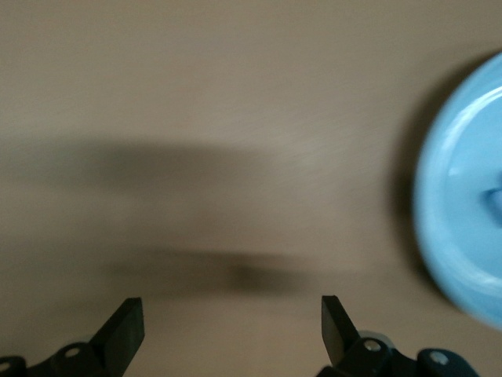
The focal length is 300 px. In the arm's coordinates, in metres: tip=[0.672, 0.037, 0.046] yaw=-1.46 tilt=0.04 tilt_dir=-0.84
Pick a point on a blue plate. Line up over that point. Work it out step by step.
Blue plate: pixel (459, 174)
Where the gripper would land: (234, 268)
Offset right in the image ≈ 0.158 m
Offset up in the image ≈ 0.065 m
Image right, in the arm's axes = (cos(yaw), sin(yaw)) = (cos(-1.46), sin(-1.46)) = (0.111, -0.994)
Image up, in the arm's axes = (-sin(yaw), cos(yaw)) = (0.994, 0.111)
Move = offset right * image right + offset up * image up = 0.158 * (0.111, -0.994) + 0.065 * (0.994, 0.111) = (0.082, -0.150) m
New position = tip + move = (0.672, 0.037) + (0.082, -0.150) = (0.754, -0.113) m
Length of the move = sqrt(0.082^2 + (-0.150)^2) = 0.171 m
Already lined up (within 0.02 m)? 0.171 >= 0.02, so no
